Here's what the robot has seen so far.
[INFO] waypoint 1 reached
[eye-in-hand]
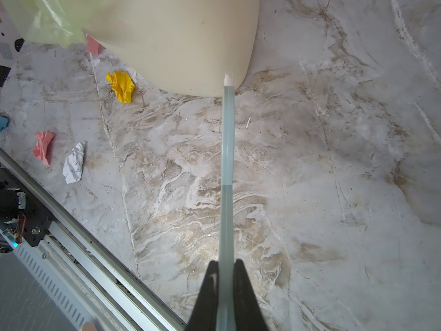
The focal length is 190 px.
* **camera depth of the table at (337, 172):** 0.26 metres.
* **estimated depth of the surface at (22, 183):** 0.43 metres.
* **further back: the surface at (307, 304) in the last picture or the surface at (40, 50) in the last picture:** The surface at (40, 50) in the last picture.
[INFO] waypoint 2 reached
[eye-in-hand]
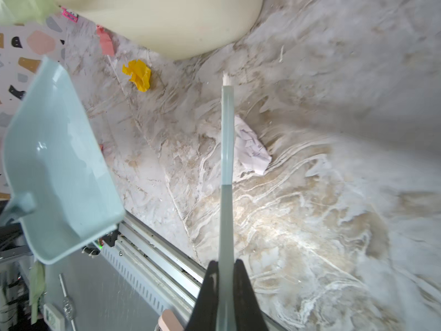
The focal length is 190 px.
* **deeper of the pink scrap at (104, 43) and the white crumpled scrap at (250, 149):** The pink scrap.
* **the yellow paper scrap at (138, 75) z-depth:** 0.35 metres.
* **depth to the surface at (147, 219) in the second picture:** 0.37 metres.
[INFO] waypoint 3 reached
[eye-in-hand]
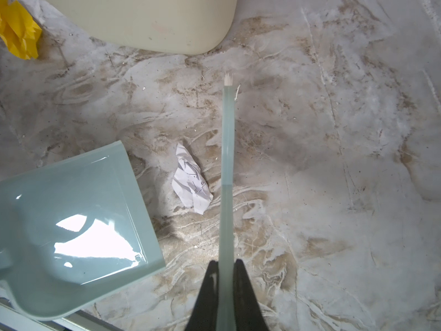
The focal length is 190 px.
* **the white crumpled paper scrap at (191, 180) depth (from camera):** 0.23 metres.
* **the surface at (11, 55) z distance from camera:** 0.23 metres.
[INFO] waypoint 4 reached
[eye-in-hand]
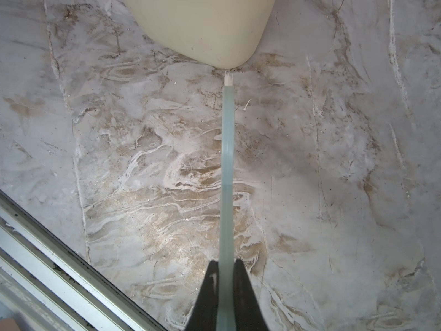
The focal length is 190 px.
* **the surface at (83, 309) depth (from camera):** 0.26 metres.
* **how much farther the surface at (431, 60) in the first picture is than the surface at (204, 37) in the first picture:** 0.06 metres.
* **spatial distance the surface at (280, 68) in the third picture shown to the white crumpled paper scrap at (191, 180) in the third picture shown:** 0.16 metres.
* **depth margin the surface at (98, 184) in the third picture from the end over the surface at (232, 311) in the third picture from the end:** 0.08 metres.
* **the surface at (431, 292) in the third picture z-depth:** 0.22 metres.
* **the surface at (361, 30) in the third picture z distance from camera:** 0.21 metres.
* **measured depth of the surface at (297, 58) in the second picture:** 0.21 metres.
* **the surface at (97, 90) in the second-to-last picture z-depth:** 0.22 metres.
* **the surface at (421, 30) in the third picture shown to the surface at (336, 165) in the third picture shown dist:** 0.18 metres.
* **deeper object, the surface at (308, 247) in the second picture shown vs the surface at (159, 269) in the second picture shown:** The surface at (159, 269) in the second picture shown.
